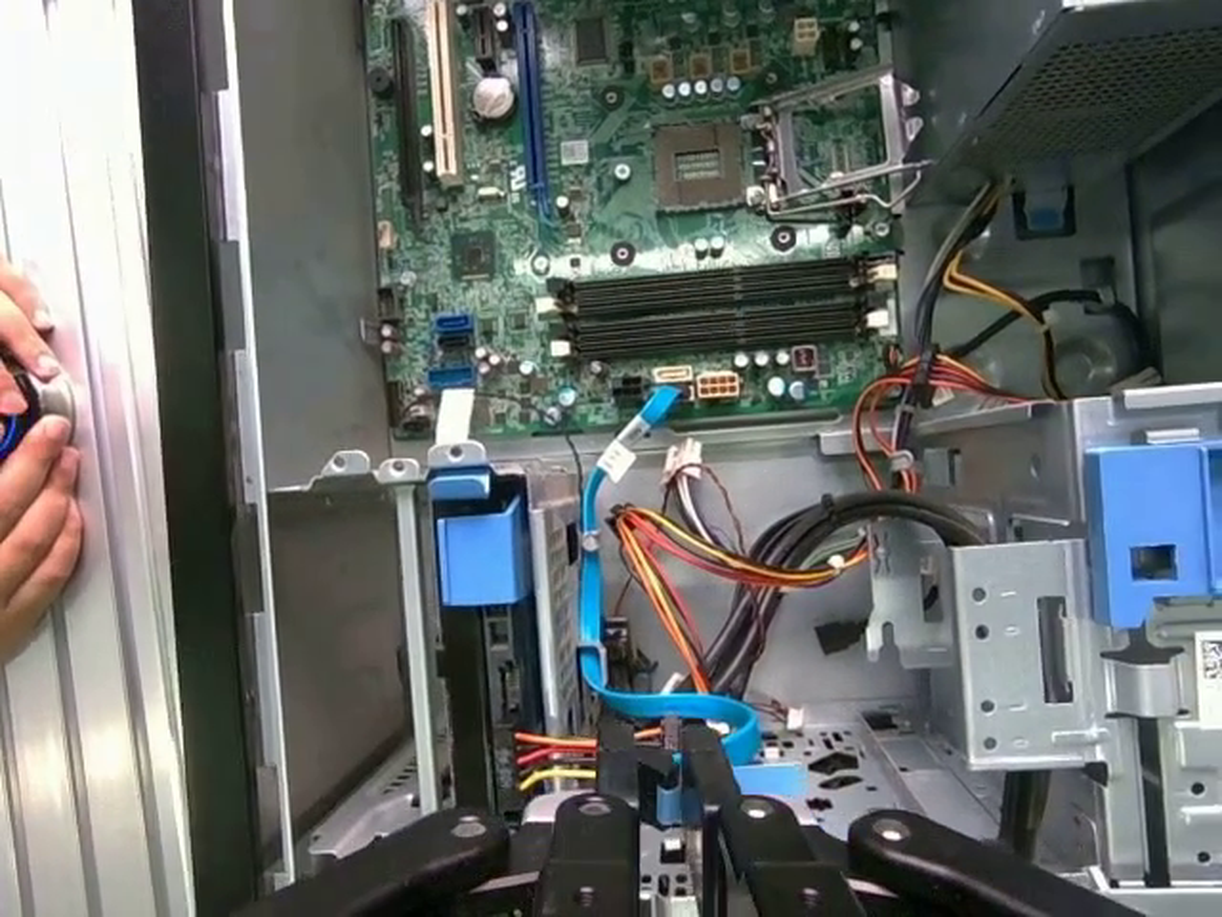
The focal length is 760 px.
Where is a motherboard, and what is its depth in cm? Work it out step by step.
Location: (638, 195)
Edges: (377, 218), (894, 218)
Apparent size = 894 - 377 = 517 px
Real size ≈ 24.5 cm
Depth = focal length * real size / apparent size = 760 * 24.5 / 517 = 36.0 cm
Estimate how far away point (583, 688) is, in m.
0.29
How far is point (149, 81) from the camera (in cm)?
21.3
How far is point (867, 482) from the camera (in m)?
0.33
